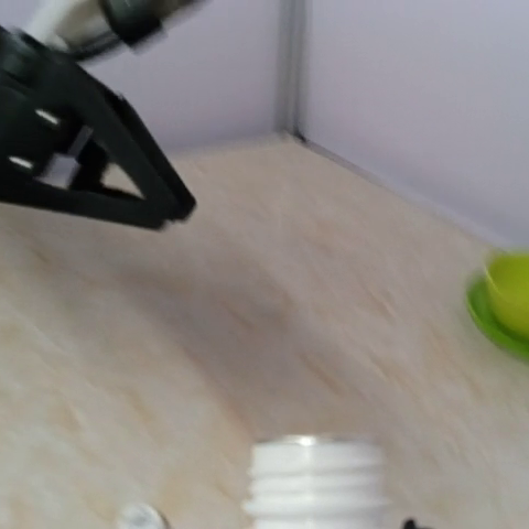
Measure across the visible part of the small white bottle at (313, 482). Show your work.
True span ≈ 2.1 cm
Opposite edges: (251, 482), (382, 482)
Span in pixels = 382 - 251 = 131 px
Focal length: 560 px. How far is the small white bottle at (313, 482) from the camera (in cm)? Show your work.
Depth = focal length · true span / span in pixels = 560 · 2.1 / 131 = 9.0 cm
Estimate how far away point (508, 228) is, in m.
0.70
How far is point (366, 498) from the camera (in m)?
0.09
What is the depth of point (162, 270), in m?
0.56
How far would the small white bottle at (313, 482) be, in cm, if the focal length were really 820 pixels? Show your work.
Depth = focal length · true span / span in pixels = 820 · 2.1 / 131 = 13.1 cm
